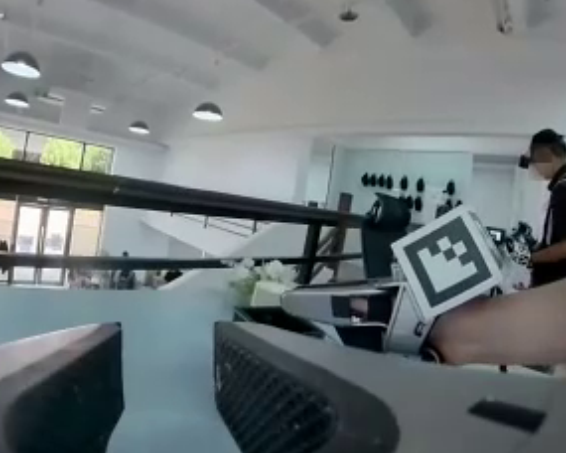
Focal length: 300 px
Which one's nearer, point (368, 299) or point (402, 44)?
Point (368, 299)
dist point (219, 48) to point (402, 44), in metres?
3.31 m
the depth at point (30, 153), in metres?
4.76 m
distance from camera to point (267, 157), in metres?
6.06 m
Need depth of point (219, 48) from the camera. Give it in metres.
5.08 m
How distant is point (143, 50) from point (30, 153), in metres?
3.43 m
What is the distance between the camera and point (326, 114), in metres?
5.47 m
Tell me how far into the scene point (143, 50) sits, measured from the camera. Give it in metres.
4.92 m
